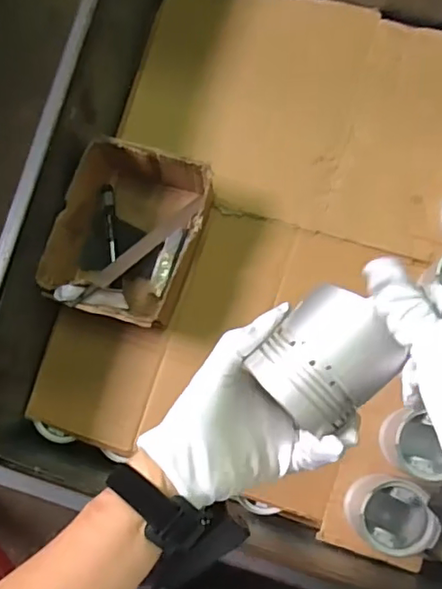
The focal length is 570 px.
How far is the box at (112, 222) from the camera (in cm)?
75.0
